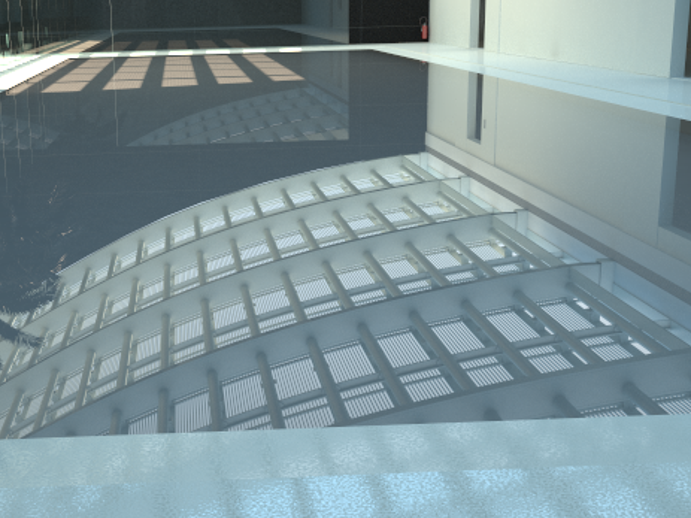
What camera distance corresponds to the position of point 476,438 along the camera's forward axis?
4.19m

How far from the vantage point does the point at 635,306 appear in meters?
6.07

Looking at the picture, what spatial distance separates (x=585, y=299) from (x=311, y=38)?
34646mm

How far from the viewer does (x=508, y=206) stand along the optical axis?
9062mm

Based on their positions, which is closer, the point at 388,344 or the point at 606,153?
the point at 388,344

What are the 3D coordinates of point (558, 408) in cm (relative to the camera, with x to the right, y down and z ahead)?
(73, 52, 454)

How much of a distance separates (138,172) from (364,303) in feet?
18.0

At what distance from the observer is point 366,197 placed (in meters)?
9.57

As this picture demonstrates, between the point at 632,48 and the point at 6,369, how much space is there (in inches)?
786

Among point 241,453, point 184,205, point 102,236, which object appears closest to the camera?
point 241,453

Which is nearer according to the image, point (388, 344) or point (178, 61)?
point (388, 344)

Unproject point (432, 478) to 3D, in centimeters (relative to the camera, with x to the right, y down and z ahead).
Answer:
(25, 63, 372)

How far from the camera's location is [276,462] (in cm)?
393

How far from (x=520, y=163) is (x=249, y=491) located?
813 centimetres

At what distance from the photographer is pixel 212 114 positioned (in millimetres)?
17158

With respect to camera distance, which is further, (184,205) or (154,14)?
(154,14)

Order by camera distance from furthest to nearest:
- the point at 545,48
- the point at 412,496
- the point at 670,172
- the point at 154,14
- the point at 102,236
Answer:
the point at 154,14 → the point at 545,48 → the point at 670,172 → the point at 102,236 → the point at 412,496

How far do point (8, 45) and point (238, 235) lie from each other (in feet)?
83.6

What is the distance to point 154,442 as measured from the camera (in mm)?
4151

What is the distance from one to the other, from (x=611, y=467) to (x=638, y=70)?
2016 centimetres

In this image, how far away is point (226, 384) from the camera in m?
4.84

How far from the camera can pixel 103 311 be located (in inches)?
238

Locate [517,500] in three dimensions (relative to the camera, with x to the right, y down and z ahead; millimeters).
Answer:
(469, 661, 3555)
